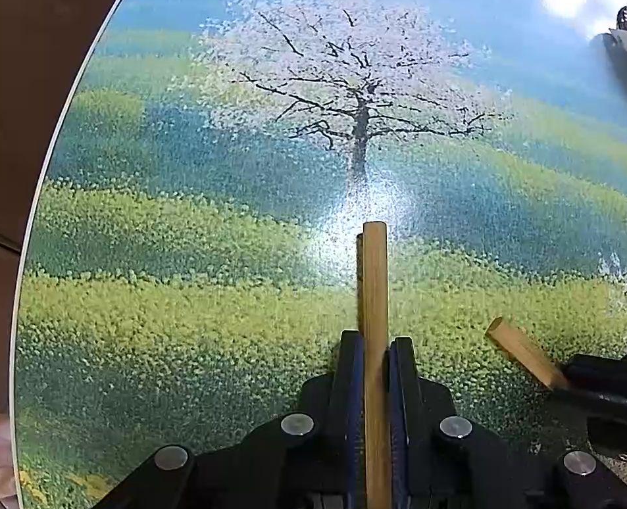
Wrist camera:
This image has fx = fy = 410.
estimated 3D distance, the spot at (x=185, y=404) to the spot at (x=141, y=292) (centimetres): 3.9
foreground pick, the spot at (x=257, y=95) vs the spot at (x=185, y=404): spot at (x=185, y=404)
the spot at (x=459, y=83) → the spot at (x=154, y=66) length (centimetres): 13.0
